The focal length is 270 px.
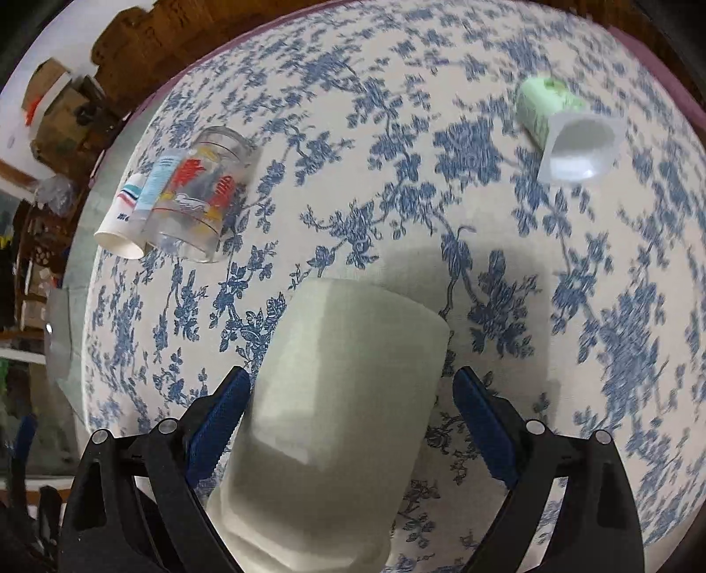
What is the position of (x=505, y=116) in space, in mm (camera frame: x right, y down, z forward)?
(120, -141, 151)

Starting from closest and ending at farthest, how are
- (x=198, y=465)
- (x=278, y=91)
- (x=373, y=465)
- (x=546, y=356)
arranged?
(x=198, y=465) → (x=373, y=465) → (x=546, y=356) → (x=278, y=91)

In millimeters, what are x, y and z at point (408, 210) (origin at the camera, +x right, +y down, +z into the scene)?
(35, -53, 159)

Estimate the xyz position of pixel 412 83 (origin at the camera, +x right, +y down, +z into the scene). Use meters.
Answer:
(0.055, -0.191, 0.183)

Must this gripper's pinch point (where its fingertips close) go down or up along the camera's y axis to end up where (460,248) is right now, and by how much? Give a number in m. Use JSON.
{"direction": "up", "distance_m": 0.064}

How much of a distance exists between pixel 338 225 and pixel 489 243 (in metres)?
0.094

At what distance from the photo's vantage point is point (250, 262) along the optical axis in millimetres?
188

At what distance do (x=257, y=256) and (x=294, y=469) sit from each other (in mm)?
146

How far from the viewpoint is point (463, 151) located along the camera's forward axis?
0.513ft

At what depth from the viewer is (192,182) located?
0.158 metres

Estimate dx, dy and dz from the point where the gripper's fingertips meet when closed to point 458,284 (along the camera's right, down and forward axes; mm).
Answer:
(58, -43, 13)

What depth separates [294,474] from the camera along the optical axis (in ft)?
0.274

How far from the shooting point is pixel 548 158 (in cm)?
11.4

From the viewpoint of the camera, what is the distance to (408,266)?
0.501 ft

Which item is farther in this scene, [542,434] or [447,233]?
[447,233]

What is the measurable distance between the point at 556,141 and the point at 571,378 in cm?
13.5

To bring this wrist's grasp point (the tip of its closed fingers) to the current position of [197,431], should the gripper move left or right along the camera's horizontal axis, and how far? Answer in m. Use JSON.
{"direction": "left", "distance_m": 0.050}

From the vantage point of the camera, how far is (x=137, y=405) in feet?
0.678

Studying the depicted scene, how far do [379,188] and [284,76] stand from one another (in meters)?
0.234

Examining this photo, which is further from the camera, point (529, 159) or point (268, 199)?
point (268, 199)

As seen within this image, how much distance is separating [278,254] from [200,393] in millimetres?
125

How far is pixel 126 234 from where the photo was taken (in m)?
0.204

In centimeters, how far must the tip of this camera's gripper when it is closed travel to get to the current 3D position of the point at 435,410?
5.1

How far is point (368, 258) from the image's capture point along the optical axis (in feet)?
0.529

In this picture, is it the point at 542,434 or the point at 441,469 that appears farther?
the point at 441,469

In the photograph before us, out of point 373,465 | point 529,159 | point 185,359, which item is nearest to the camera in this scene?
point 373,465

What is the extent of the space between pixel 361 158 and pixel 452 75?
0.133 metres
